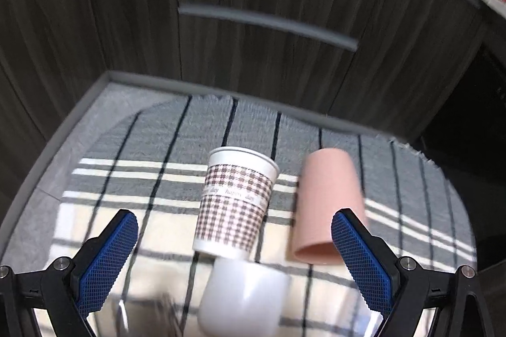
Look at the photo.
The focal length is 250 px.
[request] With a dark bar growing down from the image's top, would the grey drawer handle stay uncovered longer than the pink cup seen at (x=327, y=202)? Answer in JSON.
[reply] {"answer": "no"}
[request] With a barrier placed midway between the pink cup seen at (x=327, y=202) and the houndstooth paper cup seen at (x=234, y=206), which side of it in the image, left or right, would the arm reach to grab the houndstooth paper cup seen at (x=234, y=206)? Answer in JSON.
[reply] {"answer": "left"}
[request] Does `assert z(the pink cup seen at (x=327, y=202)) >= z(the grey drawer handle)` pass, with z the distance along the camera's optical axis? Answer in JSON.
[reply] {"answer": "no"}
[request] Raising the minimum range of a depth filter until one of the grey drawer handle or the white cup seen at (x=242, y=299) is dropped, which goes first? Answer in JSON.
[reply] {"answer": "the white cup"}
